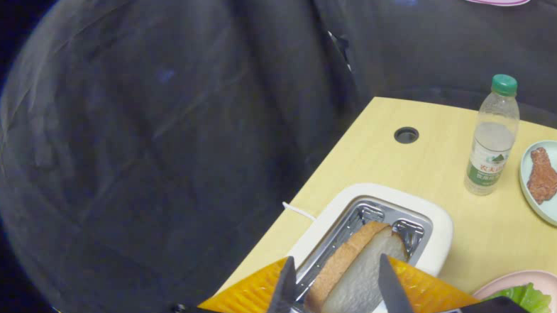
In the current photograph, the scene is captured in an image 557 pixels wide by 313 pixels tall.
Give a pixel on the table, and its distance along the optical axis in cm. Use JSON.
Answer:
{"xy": [489, 237], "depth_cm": 21.6}

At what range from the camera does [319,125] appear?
0.668 meters

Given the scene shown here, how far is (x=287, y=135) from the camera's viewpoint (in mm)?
644

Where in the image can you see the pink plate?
(553, 287)

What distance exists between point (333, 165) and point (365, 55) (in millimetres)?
356

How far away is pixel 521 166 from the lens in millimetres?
227

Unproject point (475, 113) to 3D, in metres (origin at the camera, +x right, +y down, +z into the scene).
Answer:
(0.454, -0.128, 0.396)

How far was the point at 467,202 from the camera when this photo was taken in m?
0.276

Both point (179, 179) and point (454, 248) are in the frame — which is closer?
point (454, 248)

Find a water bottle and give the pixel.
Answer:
(492, 138)

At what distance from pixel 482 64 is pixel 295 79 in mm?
475

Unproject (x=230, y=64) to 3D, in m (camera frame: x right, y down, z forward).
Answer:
(-0.121, -0.238, 0.493)

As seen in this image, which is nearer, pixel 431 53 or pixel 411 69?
pixel 431 53

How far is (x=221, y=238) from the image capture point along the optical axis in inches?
25.94

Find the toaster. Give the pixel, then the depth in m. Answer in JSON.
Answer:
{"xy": [438, 230], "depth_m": 0.146}

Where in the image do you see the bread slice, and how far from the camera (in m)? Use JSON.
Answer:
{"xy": [350, 276], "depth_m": 0.124}

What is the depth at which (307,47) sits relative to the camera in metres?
0.530

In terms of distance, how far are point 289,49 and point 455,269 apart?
2.034 feet

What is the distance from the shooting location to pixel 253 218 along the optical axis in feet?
2.274

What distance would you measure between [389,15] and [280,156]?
519 millimetres

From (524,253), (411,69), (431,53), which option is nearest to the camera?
(524,253)

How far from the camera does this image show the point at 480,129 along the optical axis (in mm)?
210
